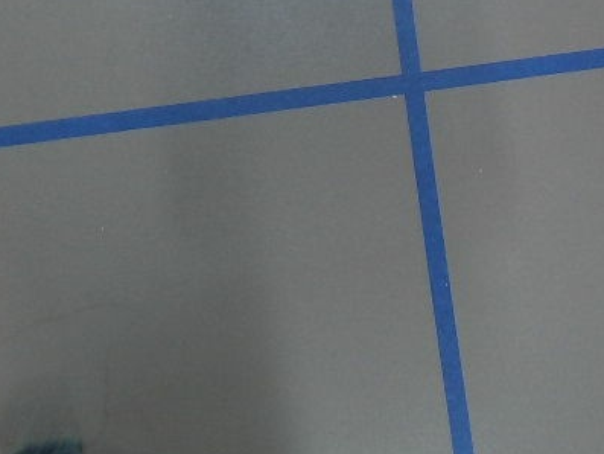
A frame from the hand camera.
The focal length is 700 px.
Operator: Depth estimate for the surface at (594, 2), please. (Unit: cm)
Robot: 34.1
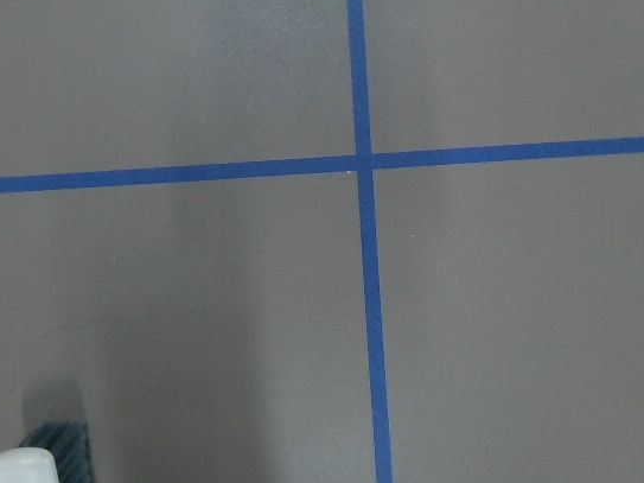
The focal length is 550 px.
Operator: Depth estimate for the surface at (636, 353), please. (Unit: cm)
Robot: 34.6
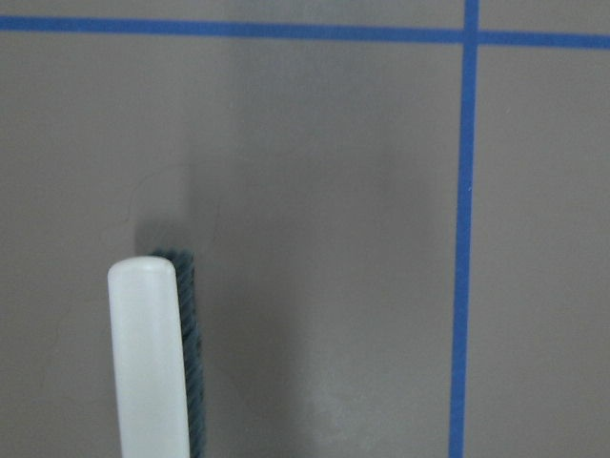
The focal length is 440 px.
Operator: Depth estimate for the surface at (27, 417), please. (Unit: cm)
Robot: 30.0
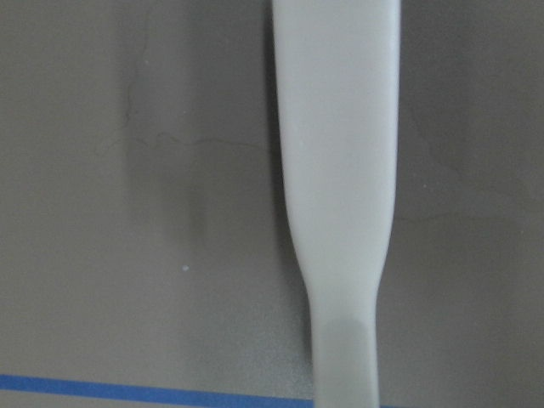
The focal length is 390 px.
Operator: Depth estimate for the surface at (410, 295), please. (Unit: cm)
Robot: 20.1
